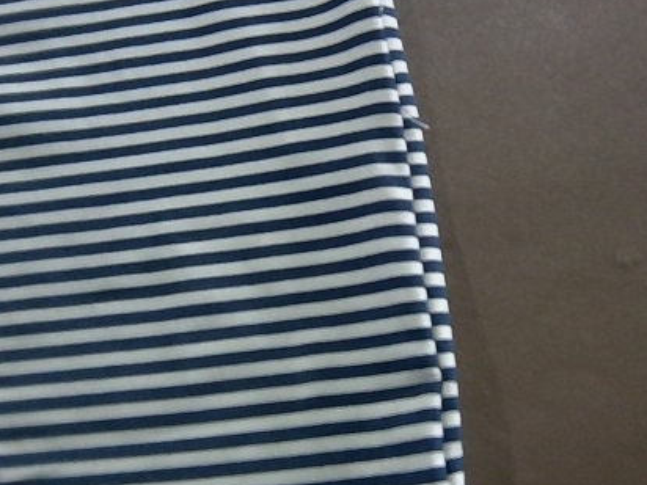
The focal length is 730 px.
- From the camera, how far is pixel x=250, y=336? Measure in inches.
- 6.9 in
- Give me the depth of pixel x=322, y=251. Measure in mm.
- 178 mm
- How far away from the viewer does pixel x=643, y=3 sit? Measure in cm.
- 17.9 cm
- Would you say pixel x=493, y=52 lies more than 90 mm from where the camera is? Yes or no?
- yes
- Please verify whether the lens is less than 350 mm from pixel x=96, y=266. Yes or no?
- yes
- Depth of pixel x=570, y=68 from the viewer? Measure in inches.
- 7.1 in
